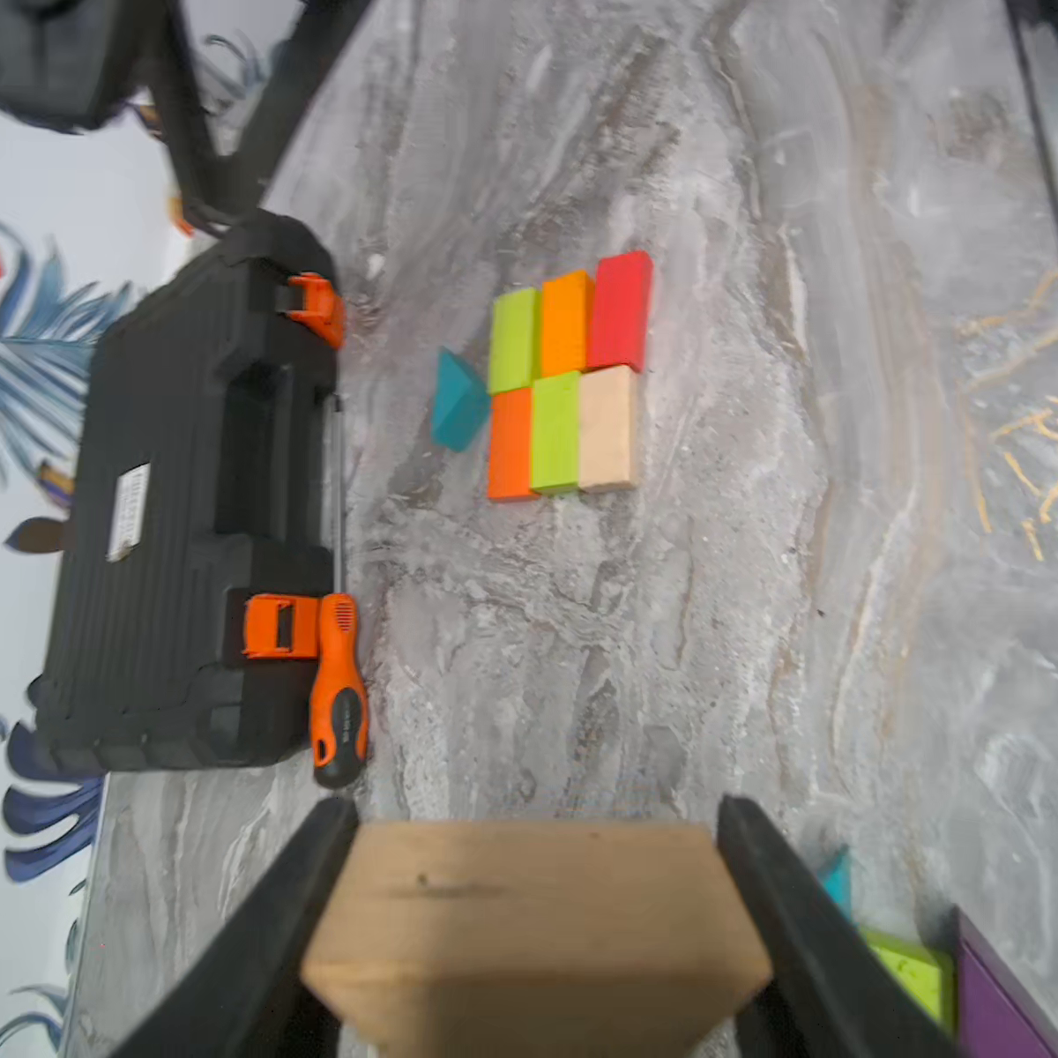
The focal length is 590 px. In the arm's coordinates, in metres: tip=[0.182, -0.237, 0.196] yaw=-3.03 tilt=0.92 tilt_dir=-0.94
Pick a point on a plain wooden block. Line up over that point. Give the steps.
Plain wooden block: pixel (533, 923)
Where the gripper would land: (544, 834)
Error right in the image ≈ 0.016 m
Error up in the image ≈ -0.003 m
Image right, in the arm's axes = (cos(yaw), sin(yaw)) = (cos(-3.03), sin(-3.03)) = (-0.994, -0.111)
Image up, in the arm's axes = (-sin(yaw), cos(yaw)) = (0.111, -0.994)
Move = error right × image right + error up × image up = 0.016 × (-0.994, -0.111) + (-0.003) × (0.111, -0.994) = (-0.016, 0.001) m
New position = tip + move = (0.182, -0.237) + (-0.016, 0.001) = (0.166, -0.236) m
Distance to move = √((-0.016)² + 0.001²) = 0.016 m
Lined up already (within 0.02 m)? 0.016 < 0.02, so yes
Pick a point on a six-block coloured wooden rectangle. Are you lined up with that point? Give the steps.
Six-block coloured wooden rectangle: pixel (565, 385)
Where the gripper would land: (544, 834)
Error right in the image ≈ -0.092 m (measured in the arm's xy plane; from this camera angle, the point appears right of the landing spot)
Error up in the image ≈ 0.171 m
Image right, in the arm's axes = (cos(yaw), sin(yaw)) = (cos(-3.03), sin(-3.03)) = (-0.994, -0.111)
Image up, in the arm's axes = (-sin(yaw), cos(yaw)) = (0.111, -0.994)
Move = error right × image right + error up × image up = -0.092 × (-0.994, -0.111) + 0.171 × (0.111, -0.994) = (0.110, -0.160) m
New position = tip + move = (0.182, -0.237) + (0.110, -0.160) = (0.292, -0.397) m
Distance to move = √(0.110² + (-0.160)²) = 0.194 m
Lined up (within 0.02 m)? 0.194 ≥ 0.02, so no
